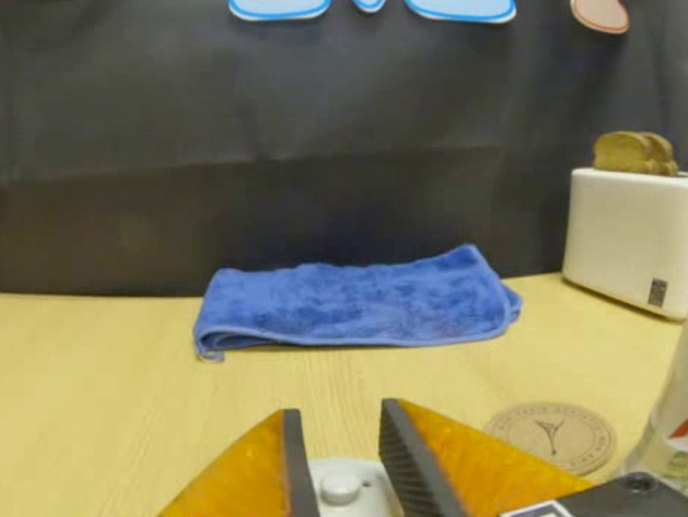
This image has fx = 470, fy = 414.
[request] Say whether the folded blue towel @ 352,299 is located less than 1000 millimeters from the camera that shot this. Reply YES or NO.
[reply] YES.
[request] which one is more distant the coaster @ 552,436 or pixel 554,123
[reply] The more distant is pixel 554,123.
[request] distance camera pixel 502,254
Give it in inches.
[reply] 25.8 inches or so.
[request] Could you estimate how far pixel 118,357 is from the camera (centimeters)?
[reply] Estimated at 42.1 centimeters.
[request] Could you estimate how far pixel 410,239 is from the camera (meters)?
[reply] It's 0.626 meters away.
